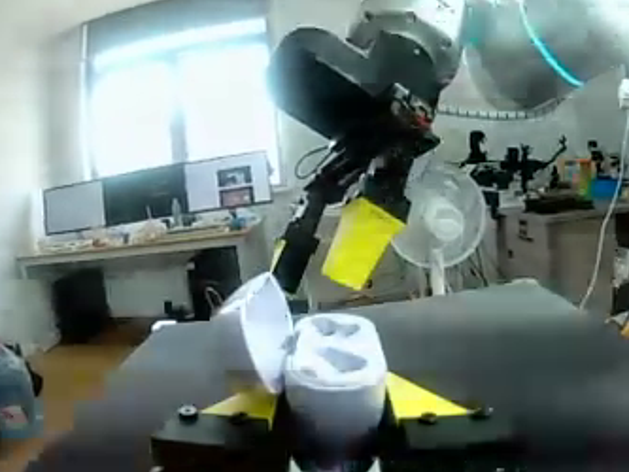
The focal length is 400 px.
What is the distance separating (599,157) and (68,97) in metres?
3.985

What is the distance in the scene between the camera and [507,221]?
165.2cm

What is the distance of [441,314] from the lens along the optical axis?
1.901ft

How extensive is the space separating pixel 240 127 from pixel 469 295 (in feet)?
8.206

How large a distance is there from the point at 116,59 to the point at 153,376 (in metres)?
3.123

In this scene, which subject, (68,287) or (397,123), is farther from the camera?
(68,287)

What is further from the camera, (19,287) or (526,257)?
(19,287)

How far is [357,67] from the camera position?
0.751 feet

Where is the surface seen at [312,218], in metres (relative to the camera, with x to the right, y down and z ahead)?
(-0.001, -0.013, 0.295)

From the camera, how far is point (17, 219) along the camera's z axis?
225.9cm

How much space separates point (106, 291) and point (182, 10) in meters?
2.308

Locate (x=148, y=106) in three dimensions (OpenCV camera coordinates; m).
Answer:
(-1.318, -1.008, 2.826)

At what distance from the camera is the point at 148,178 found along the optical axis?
2.476m

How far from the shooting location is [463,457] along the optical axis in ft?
0.216

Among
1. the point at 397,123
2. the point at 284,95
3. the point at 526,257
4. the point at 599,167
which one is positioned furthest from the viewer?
the point at 599,167

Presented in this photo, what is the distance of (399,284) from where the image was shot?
2.727 meters

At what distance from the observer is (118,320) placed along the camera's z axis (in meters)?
2.962

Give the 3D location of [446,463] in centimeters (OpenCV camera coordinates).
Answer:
(2.6, 4.6, 6.7)

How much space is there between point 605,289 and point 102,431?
1796 mm

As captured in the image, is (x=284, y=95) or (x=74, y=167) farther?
(x=74, y=167)

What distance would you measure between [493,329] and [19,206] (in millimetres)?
2990

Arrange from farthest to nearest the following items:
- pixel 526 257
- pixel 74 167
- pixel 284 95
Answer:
pixel 74 167, pixel 526 257, pixel 284 95

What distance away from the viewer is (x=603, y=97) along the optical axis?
2506mm
